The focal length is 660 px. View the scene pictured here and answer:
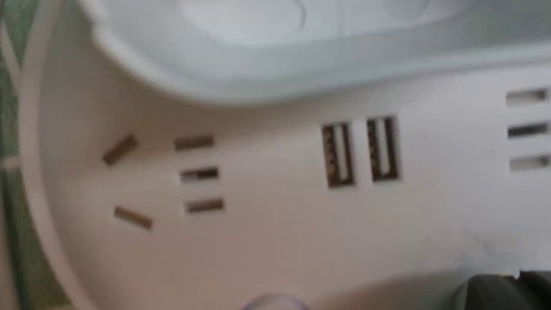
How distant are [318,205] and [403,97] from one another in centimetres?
2.7

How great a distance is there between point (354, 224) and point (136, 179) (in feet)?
0.145

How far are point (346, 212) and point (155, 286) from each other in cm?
4.2

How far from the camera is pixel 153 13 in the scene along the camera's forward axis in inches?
3.95

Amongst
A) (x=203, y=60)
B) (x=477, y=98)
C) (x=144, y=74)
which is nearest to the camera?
(x=144, y=74)

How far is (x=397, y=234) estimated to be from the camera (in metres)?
0.134

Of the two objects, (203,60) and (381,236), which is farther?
(381,236)

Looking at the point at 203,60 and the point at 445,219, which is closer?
the point at 203,60

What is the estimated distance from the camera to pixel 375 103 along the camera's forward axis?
0.420ft

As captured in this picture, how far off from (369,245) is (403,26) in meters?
0.043

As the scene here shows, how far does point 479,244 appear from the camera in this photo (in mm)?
135

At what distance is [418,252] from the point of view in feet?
0.442

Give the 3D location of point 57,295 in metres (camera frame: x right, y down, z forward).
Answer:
(-0.056, 0.036, 0.169)

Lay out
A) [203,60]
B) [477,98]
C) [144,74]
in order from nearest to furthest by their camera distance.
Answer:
[144,74]
[203,60]
[477,98]

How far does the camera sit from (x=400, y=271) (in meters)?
0.135

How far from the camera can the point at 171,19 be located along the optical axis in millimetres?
114

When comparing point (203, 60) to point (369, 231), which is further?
point (369, 231)

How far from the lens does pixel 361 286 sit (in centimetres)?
13.6

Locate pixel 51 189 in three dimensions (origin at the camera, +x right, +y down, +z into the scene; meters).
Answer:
(-0.045, 0.007, 0.133)

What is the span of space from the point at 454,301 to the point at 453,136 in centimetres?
3.4

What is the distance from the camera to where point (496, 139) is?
0.130 metres

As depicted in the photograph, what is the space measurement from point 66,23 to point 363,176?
64mm

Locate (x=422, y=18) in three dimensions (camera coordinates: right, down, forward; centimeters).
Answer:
(2.8, -2.6, 12.6)
